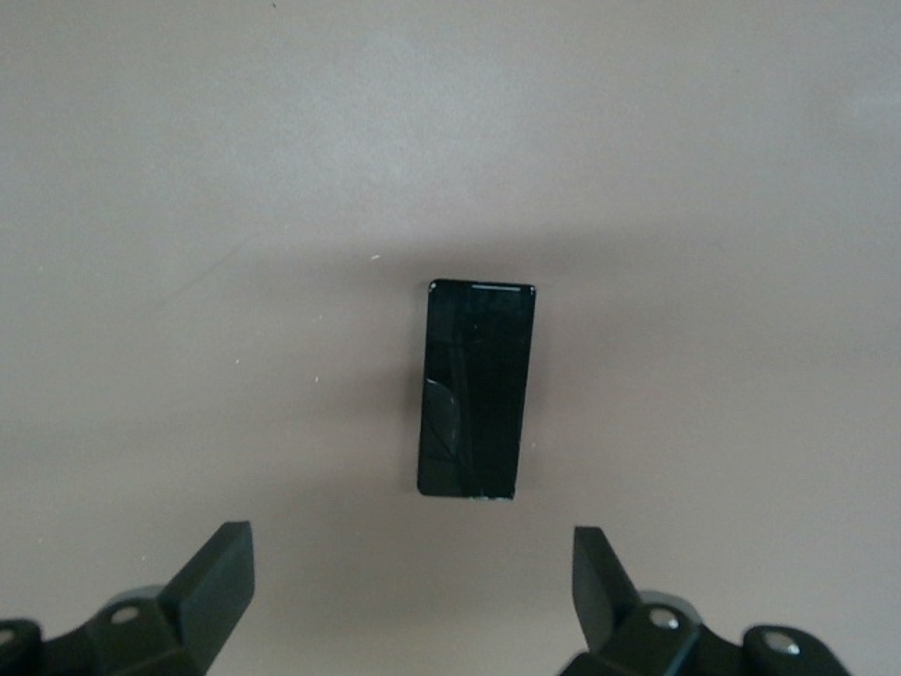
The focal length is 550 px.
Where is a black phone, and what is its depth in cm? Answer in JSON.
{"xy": [480, 320], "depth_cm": 36.4}
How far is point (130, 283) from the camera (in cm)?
35.4
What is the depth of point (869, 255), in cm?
37.5
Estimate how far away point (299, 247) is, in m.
0.355
